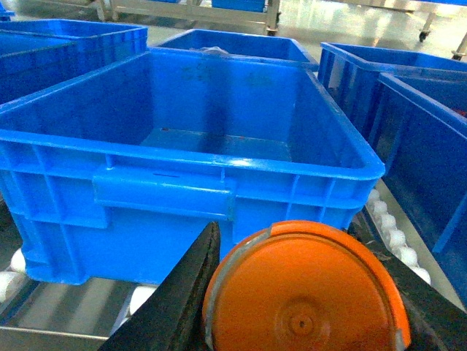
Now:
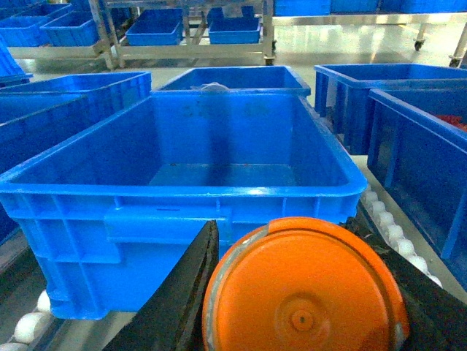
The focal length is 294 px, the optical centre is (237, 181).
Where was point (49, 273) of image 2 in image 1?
[25, 232]
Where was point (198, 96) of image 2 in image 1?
[199, 58]
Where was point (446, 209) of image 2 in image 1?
[445, 204]
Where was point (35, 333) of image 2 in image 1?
[7, 293]
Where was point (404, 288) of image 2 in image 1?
on the gripper
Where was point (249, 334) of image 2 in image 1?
moved
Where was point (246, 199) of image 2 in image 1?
[255, 172]
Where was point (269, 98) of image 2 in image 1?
[275, 69]
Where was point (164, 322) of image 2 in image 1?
on the gripper
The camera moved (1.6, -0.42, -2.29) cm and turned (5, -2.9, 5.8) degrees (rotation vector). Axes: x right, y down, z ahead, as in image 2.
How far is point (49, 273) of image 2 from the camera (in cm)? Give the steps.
Same point in image 1: (25, 232)
Lens distortion: small
Corrected for the turn = (25, 232) rotated by (-5, 2.9, -5.8) degrees = (50, 277)
Shift in y = 277 − 273 = 4 px, too small to triangulate
Depth by eye ≈ 29.4 cm
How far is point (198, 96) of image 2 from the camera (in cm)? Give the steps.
Same point in image 1: (199, 58)
Lens distortion: small
Corrected for the turn = (199, 58) rotated by (-5, 2.9, -5.8) degrees = (204, 91)
Shift in x = 204 − 198 = 6 px, too small to triangulate
Depth by eye ≈ 60.7 cm
